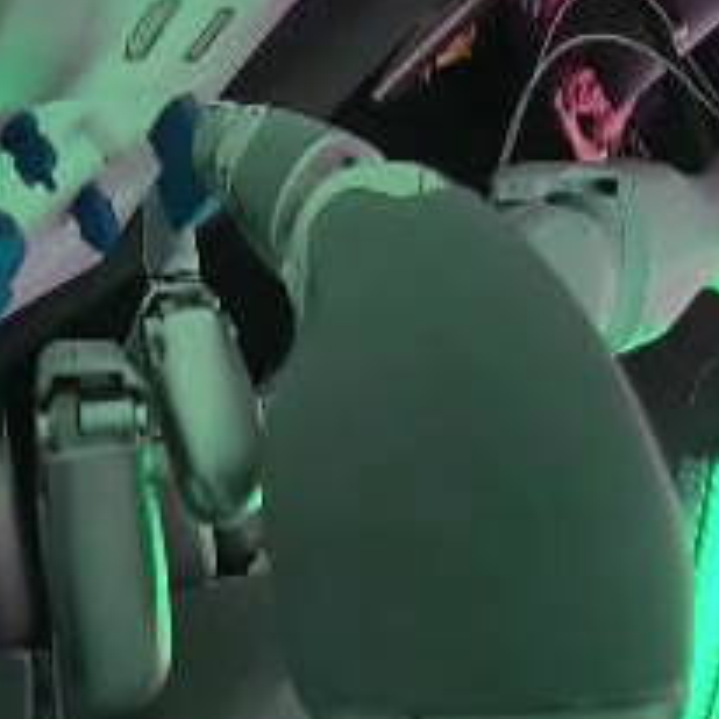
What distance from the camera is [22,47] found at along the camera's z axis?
82 mm

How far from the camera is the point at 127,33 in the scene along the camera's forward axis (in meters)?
0.113

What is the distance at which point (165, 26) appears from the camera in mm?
127

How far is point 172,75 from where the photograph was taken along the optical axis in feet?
0.530

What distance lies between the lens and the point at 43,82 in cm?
9.8

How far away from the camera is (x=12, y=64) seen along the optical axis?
8.3 centimetres

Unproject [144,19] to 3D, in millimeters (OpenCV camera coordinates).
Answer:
(-63, -81, 115)

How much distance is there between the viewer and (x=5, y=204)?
139 mm

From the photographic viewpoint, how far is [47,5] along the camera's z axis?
0.078 m

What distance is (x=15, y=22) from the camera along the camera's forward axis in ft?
0.242
